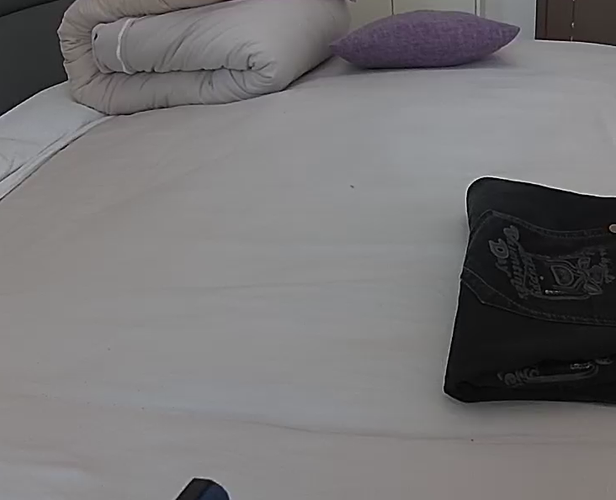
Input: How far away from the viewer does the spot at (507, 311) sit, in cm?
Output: 33.6cm.
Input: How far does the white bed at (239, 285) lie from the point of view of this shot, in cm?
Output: 49.1cm.
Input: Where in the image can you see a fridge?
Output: No fridge in view.
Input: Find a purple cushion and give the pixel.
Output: (423, 36)
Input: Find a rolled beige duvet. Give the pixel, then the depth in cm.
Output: (197, 34), 116.0cm
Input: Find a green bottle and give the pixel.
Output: No green bottle in this image.
